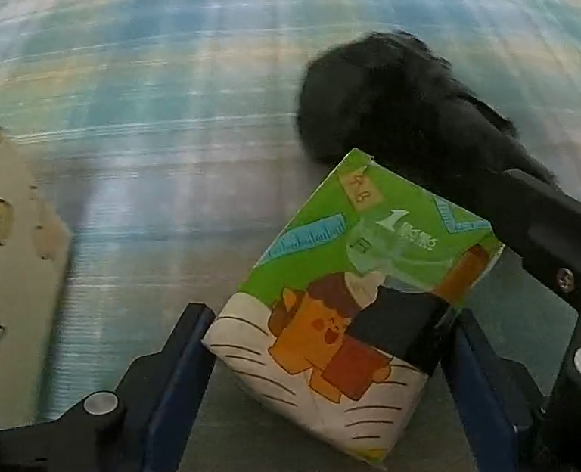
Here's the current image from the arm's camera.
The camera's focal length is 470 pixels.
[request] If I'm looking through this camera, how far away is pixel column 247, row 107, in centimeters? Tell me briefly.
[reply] Pixel column 247, row 107 sits 20.2 centimeters from the camera.
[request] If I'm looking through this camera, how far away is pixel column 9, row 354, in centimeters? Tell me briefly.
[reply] Pixel column 9, row 354 sits 11.2 centimeters from the camera.
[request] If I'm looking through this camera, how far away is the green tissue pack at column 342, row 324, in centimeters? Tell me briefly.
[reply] The green tissue pack at column 342, row 324 sits 10.6 centimeters from the camera.
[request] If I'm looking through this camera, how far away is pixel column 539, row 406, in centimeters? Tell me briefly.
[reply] Pixel column 539, row 406 sits 7.1 centimeters from the camera.
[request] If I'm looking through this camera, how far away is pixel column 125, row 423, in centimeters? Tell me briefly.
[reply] Pixel column 125, row 423 sits 7.6 centimeters from the camera.
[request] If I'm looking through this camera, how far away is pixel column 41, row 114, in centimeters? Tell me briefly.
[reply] Pixel column 41, row 114 sits 20.6 centimeters from the camera.
